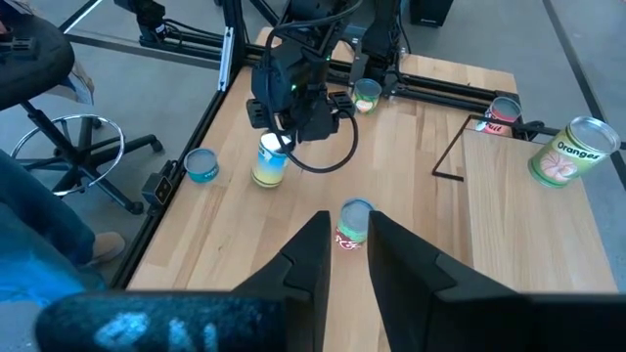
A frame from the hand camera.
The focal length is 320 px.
Is it true that the green can at pixel (585,142) is anywhere but the right half of the image?
A) no
B) yes
A
With only the camera's flash lighting them and equally reflective surfaces, which should I tell someone will look brighter, the green can at pixel (585,142) or the pink-labelled can at pixel (505,109)?
A) the pink-labelled can
B) the green can
B
